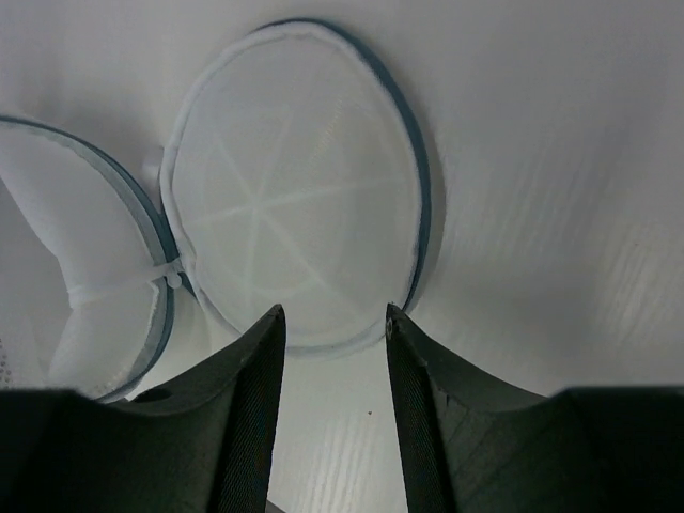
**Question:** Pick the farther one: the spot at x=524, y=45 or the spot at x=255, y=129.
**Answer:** I think the spot at x=255, y=129.

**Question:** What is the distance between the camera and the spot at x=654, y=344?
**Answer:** Around 5.7 inches.

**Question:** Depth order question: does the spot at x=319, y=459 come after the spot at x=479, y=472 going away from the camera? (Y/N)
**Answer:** Y

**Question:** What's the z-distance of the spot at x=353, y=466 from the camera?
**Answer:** Somewhere near 8.5 inches.

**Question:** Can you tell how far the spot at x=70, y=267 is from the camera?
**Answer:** Estimated at 8.2 inches.

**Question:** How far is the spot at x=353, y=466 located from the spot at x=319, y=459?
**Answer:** They're about 0.8 inches apart.

